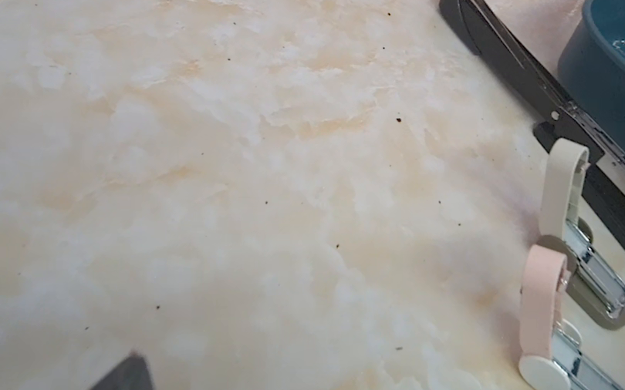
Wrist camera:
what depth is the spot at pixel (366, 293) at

0.285m

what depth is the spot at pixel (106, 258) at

0.271m

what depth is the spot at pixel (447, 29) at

0.409m

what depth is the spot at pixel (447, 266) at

0.302m

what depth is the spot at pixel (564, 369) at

0.261m

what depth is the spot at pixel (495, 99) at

0.378m

